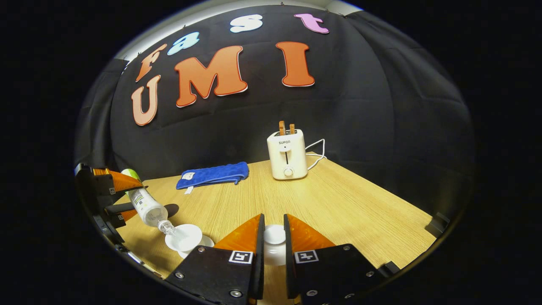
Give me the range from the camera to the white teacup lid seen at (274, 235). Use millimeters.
approx. 114 mm

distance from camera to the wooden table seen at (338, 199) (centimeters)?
approx. 30.0 cm

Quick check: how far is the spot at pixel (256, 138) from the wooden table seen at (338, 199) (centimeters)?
approx. 49.9 cm

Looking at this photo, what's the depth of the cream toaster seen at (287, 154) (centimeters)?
approx. 44.2 cm

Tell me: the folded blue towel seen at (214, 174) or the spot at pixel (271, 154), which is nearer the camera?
the spot at pixel (271, 154)

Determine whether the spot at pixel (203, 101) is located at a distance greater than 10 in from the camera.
yes

